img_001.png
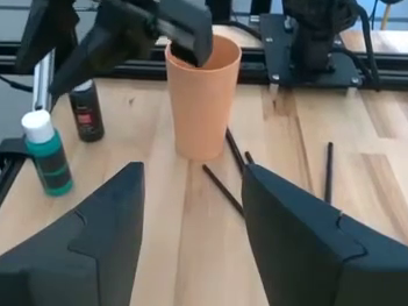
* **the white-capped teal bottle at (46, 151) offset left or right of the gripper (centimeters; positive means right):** -12.6
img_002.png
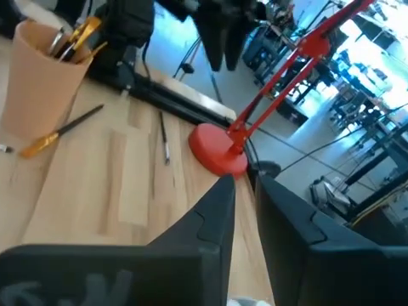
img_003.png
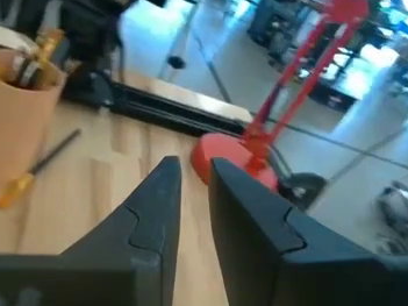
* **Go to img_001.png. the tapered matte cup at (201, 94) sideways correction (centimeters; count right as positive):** 2.5
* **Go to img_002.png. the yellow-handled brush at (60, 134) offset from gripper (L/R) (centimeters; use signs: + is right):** -24.4
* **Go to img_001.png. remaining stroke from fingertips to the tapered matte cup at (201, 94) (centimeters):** 26.2
